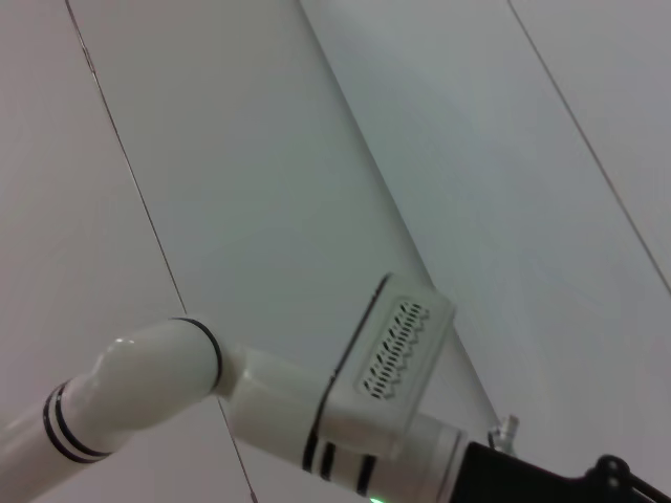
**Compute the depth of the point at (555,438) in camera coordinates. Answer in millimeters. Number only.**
810

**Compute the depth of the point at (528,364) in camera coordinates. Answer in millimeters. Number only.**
818

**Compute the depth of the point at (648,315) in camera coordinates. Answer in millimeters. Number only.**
722

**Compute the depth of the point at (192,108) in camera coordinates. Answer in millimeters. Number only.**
910

